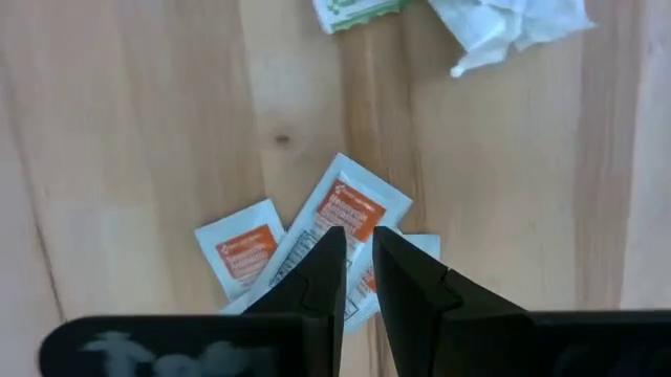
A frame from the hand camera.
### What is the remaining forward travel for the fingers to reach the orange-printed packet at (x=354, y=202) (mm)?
Only counting the approach direction, the orange-printed packet at (x=354, y=202) is forward of the fingertip plane by 20 millimeters.

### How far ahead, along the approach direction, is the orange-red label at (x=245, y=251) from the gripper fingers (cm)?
The axial distance from the jaws to the orange-red label at (x=245, y=251) is 1.8 centimeters.

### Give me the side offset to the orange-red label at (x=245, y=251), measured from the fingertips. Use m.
The left/right displacement of the orange-red label at (x=245, y=251) relative to the tool tip is 0.044 meters to the left.

